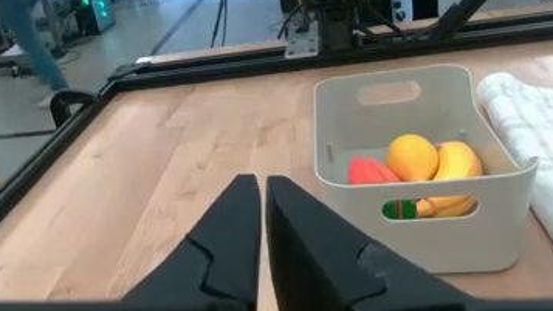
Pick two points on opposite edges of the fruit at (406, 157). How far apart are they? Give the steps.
Physical size ~ 3.9 cm
Edge pixels: (388, 157), (437, 157)
Size in pixels = 437 - 388 = 49 px
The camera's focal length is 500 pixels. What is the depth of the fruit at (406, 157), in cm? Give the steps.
Distance = focal length * physical size / size in pixels = 500 * 3.9 / 49 = 39.8 cm
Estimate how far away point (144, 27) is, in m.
4.682
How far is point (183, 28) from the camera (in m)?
4.198
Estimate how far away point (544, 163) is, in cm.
38.9
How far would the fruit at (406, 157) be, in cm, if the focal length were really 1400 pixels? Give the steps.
Distance = focal length * physical size / size in pixels = 1400 * 3.9 / 49 = 111.4 cm
